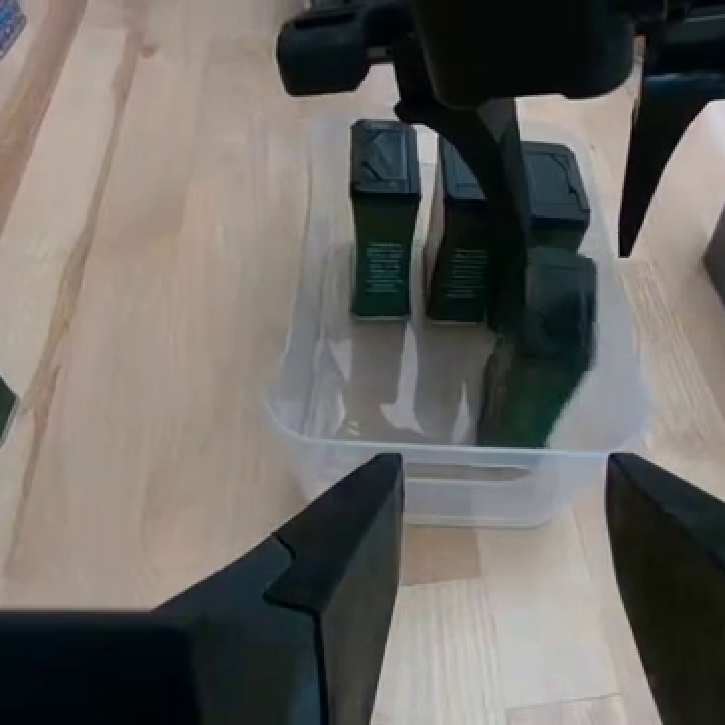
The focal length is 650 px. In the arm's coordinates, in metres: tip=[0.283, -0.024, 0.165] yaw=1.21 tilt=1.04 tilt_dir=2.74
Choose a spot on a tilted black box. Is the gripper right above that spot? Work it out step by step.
Tilted black box: pixel (544, 343)
Going straight down, the gripper lands at: (436, 699)
Offset right in the picture ≈ 0.033 m
Offset up in the picture ≈ 0.101 m
Picture right, in the arm's axes = (cos(yaw), sin(yaw)) = (cos(1.21), sin(1.21)) = (0.353, 0.936)
Picture up, in the arm's axes = (-sin(yaw), cos(yaw)) = (-0.936, 0.353)
Move = offset right · picture right + offset up · picture up = 0.033 · (0.353, 0.936) + 0.101 · (-0.936, 0.353) = (-0.083, 0.067) m
Goal = tip + move = (0.283, -0.024) + (-0.083, 0.067) = (0.200, 0.043) m
Distance to move = √((-0.083)² + 0.067²) = 0.107 m
Lined up (within 0.02 m)? 0.107 ≥ 0.02, so no
